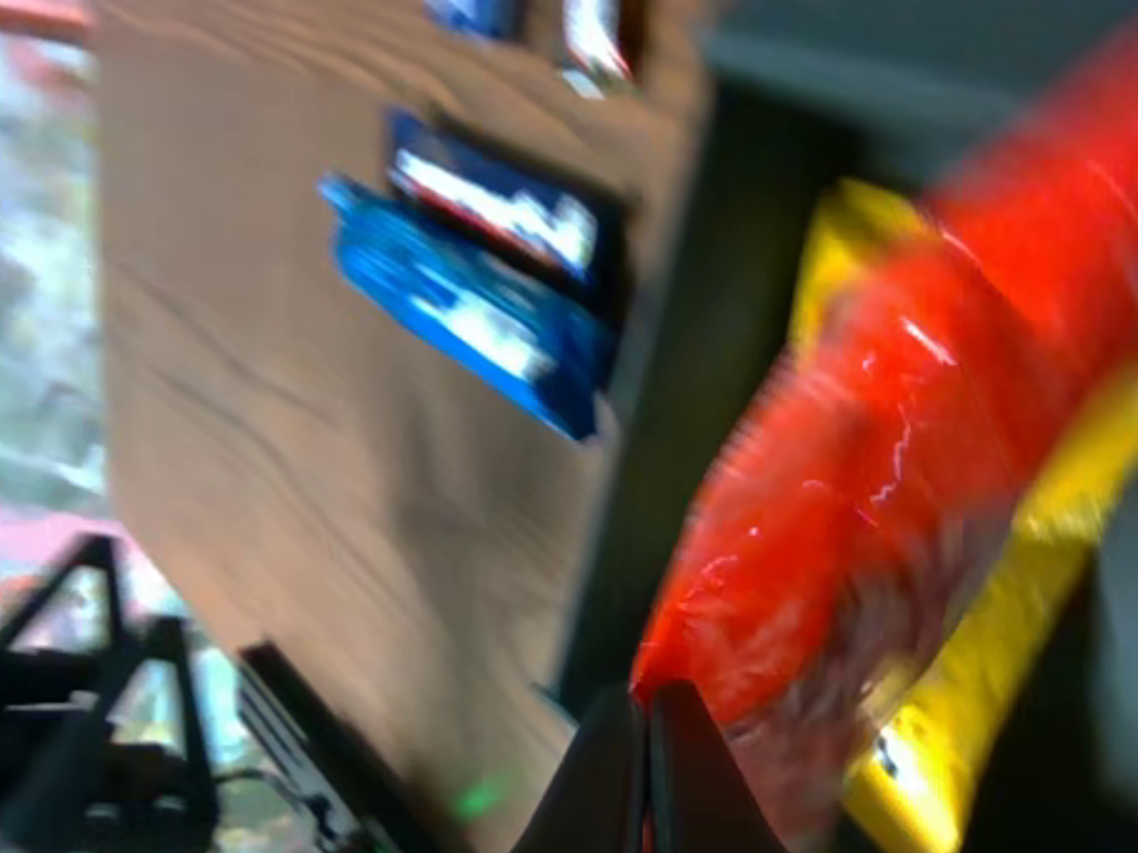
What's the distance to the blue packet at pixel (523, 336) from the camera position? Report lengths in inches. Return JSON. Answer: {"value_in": 11.5}
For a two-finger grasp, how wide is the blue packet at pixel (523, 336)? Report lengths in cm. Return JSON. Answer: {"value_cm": 4.1}
